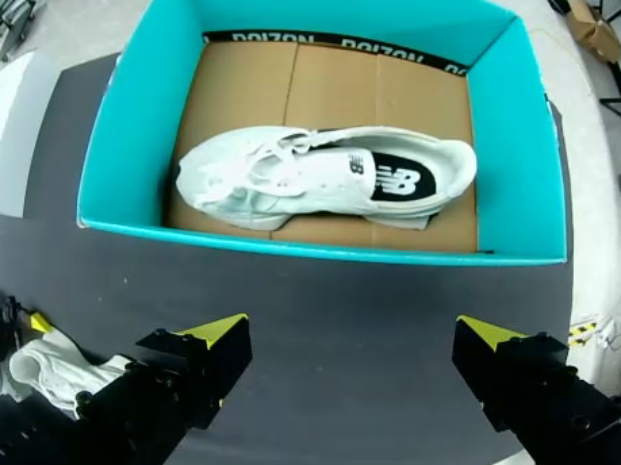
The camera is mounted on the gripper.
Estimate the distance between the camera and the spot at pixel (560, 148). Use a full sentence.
The camera is separated from the spot at pixel (560, 148) by 34.5 centimetres.
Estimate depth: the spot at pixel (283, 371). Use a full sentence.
The camera is separated from the spot at pixel (283, 371) by 31.7 centimetres.
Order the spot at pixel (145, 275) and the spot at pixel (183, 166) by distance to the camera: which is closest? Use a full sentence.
The spot at pixel (145, 275) and the spot at pixel (183, 166) differ in depth, and the closer of them is the spot at pixel (183, 166).
